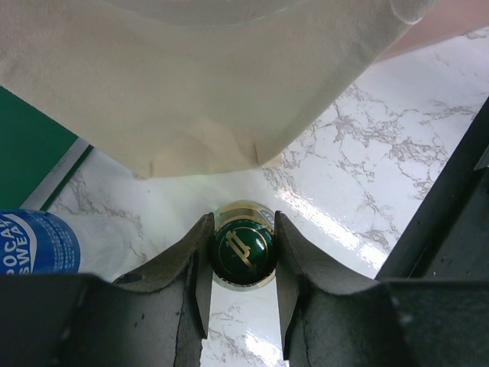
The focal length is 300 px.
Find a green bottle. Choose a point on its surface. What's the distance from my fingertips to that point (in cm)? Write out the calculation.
Where the fingertips would meet: pixel (245, 222), depth ≈ 14.9 cm
Green bottle: pixel (240, 228), depth ≈ 11.6 cm
Forward = object depth − fingertip depth = 11.6 − 14.9 = -3.3 cm
Right of the fingertips ≈ -0.2 cm
Down from the fingertips ≈ -0.1 cm
Distance = √(forward² + right² + down²) = √((-3.3)² + (-0.2)² + (-0.1)²) = 3.3 cm
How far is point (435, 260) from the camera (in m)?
0.306
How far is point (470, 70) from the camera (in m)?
0.339
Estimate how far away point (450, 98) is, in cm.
33.3
